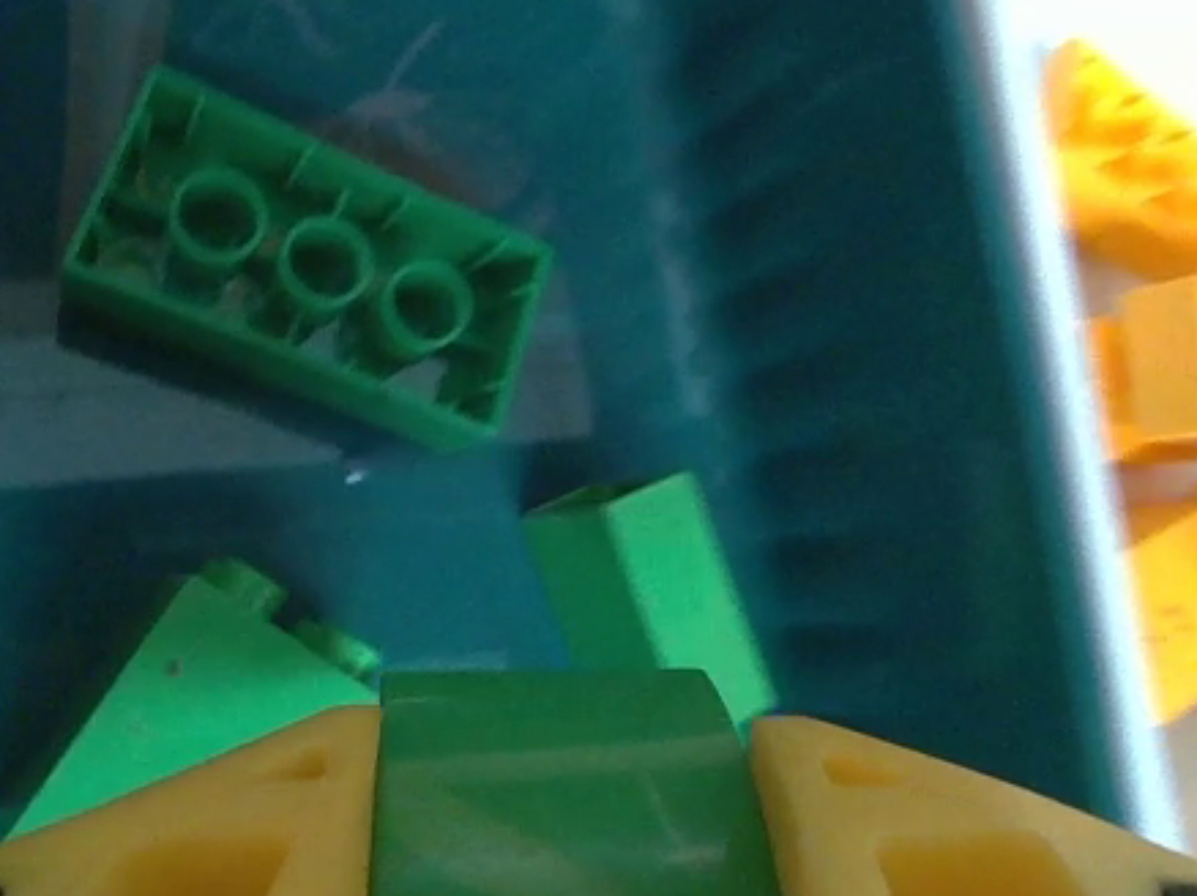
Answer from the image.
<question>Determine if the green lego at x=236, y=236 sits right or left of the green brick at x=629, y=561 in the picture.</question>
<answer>Left</answer>
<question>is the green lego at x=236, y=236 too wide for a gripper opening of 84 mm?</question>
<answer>No</answer>
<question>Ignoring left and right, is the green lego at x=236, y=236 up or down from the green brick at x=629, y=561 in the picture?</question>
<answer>Up</answer>
